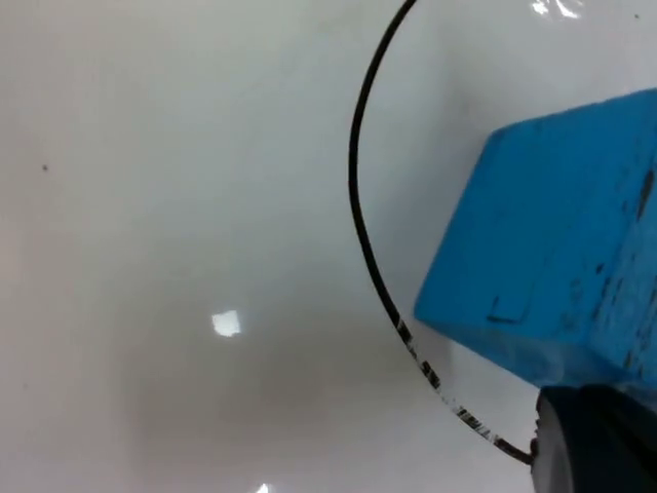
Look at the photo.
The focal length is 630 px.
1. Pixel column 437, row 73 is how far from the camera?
0.17 m.
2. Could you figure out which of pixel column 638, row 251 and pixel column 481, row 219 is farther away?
Pixel column 481, row 219.
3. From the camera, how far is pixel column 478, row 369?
0.18 m.
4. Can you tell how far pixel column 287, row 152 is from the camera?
0.15 m.
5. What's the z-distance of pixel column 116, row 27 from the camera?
0.14 m.
